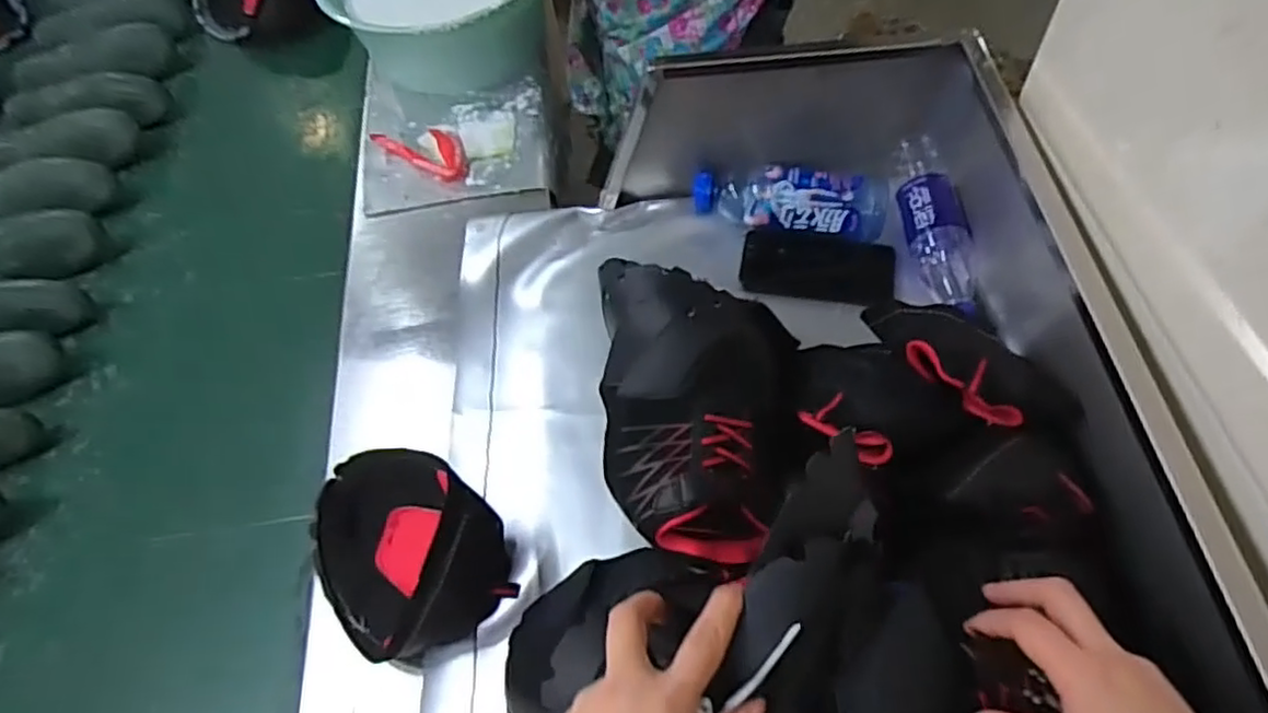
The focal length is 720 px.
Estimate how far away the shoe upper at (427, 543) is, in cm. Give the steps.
Opposite edges: (404, 448), (404, 661)
Physical size ≈ 18.1 cm
Size in pixels = 661 - 448 = 213 px
Distance from the camera = focal length * physical size / size in pixels = 720 * 18.1 / 213 = 61.2 cm
